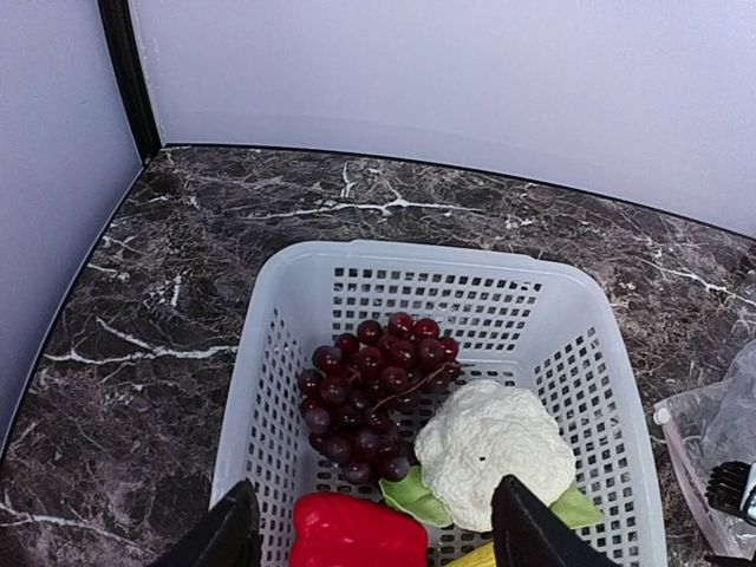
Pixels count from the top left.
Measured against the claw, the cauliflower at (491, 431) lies right.
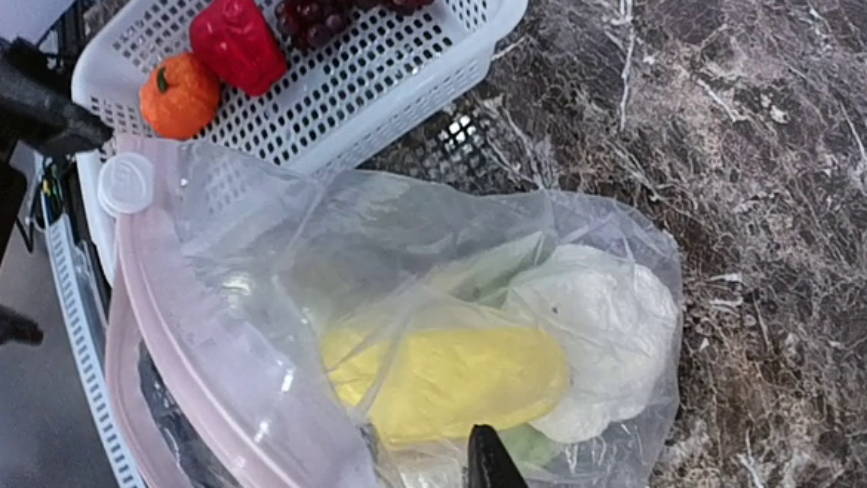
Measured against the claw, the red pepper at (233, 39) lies left.
